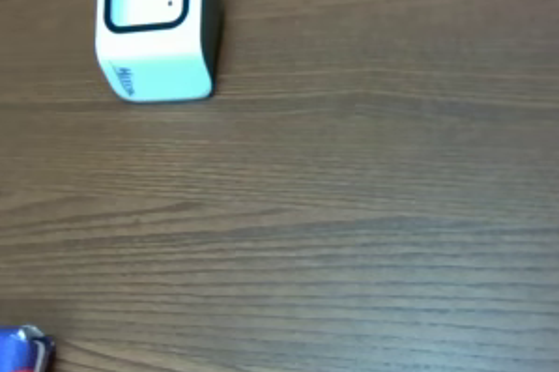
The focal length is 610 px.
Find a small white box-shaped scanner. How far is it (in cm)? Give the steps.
Pixel: (157, 21)
Endpoints: (98, 10), (221, 10)
Size in pixels = 221 − 98 = 123 px
Actual size ≈ 10.1 cm
Depth = focal length × actual size ÷ size in pixels = 610 × 10.1 ÷ 123 = 50.1 cm
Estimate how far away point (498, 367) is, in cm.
37.3
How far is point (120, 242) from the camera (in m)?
0.480
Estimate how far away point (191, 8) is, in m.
0.458
